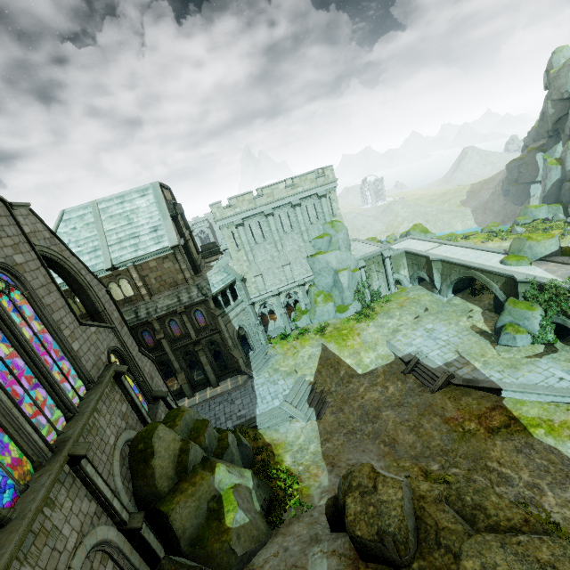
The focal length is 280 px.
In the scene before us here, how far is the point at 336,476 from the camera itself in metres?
17.5

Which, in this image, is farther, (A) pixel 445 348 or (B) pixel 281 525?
(A) pixel 445 348

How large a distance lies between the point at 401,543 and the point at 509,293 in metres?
22.8

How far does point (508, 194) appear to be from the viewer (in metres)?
66.2

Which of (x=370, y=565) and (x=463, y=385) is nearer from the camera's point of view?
(x=370, y=565)

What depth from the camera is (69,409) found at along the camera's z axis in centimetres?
1207

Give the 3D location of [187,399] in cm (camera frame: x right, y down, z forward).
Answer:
(-983, 1154, 2873)

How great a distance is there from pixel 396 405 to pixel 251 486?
12.6 m

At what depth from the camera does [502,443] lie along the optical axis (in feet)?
57.6

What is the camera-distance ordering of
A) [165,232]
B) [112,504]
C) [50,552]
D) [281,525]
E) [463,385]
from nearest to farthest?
[50,552], [112,504], [281,525], [463,385], [165,232]

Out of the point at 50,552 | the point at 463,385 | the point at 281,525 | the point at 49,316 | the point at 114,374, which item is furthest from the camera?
the point at 463,385

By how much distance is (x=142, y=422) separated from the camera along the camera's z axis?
17.0 metres

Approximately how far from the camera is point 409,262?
35.9 m

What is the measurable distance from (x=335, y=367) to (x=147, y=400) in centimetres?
1616

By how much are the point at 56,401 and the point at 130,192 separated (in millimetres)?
21868

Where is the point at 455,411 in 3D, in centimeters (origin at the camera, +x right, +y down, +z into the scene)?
(1200, 893, 2005)

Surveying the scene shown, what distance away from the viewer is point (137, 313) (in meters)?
26.5

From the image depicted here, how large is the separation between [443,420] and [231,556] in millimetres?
15635

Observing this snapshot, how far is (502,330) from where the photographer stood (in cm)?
2297

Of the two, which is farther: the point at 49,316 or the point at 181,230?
the point at 181,230

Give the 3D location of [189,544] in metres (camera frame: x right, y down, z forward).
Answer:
(-4.14, 11.24, 12.34)

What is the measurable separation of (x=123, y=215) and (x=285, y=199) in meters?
15.9

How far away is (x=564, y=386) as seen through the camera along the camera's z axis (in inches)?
727
